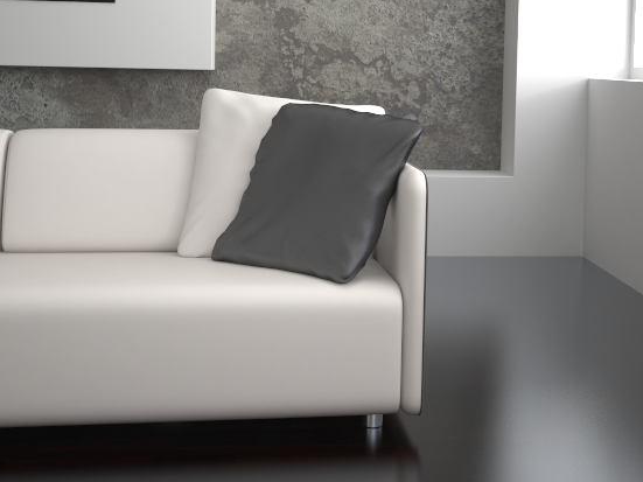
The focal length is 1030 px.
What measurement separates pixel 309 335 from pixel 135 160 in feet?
2.82

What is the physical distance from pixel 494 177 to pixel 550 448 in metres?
2.51

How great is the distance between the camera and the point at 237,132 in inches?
118

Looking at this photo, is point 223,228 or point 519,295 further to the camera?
point 519,295

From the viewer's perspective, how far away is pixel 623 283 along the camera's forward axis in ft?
14.5

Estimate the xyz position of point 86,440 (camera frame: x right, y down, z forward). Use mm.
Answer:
(-562, 474, 2601)

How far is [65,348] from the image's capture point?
8.11 ft

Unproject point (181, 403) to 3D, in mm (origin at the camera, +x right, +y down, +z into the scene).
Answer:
(-328, 378, 2521)

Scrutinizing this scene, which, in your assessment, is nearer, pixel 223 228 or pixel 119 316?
pixel 119 316

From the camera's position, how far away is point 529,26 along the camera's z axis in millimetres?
4788

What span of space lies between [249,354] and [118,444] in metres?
0.38

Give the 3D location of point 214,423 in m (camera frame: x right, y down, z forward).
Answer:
(-0.27, 0.46, 2.72)

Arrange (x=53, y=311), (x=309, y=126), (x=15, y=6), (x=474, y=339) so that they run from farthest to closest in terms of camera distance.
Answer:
(x=15, y=6) → (x=474, y=339) → (x=309, y=126) → (x=53, y=311)

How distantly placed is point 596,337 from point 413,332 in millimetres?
1224

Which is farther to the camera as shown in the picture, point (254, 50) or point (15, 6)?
point (254, 50)

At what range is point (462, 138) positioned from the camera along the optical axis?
515 centimetres

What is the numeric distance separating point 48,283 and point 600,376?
5.34 feet

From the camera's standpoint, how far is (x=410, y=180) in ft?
8.23

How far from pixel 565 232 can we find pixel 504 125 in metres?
0.61

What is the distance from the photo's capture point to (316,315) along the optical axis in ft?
8.25

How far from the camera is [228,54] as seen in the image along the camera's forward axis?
5.01m

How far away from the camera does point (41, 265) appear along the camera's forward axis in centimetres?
277

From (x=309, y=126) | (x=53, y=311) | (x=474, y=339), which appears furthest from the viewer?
(x=474, y=339)
